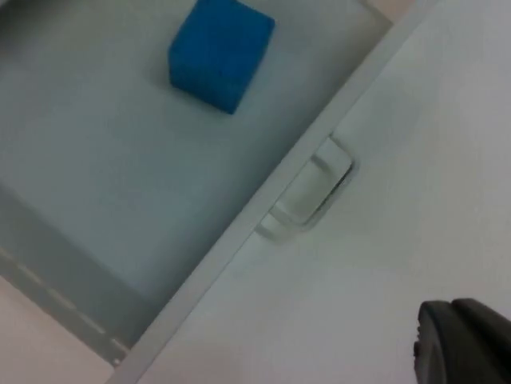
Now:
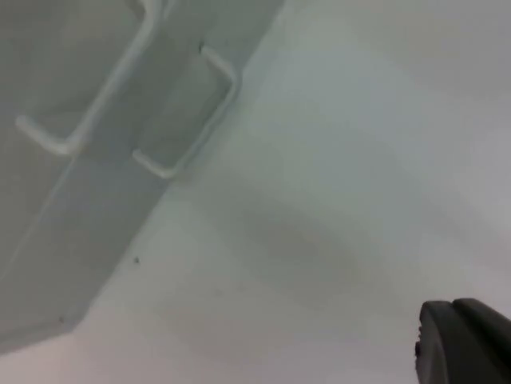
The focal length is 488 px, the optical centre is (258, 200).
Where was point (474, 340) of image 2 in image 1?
on the gripper
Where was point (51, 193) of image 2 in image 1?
out of view
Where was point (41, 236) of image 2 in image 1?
out of view
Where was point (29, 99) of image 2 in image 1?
out of view
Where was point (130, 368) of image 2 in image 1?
out of view
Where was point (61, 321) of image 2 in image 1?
out of view
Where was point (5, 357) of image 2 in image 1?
out of view
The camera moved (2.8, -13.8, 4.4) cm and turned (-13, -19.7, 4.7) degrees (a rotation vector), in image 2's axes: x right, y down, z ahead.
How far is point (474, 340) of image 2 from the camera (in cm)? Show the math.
In image 1: it moves with the camera, so can't triangulate
Depth ≈ 9.6 cm
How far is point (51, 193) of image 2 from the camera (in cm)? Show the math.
In image 1: out of view, so can't triangulate
Depth ≈ 22.5 cm
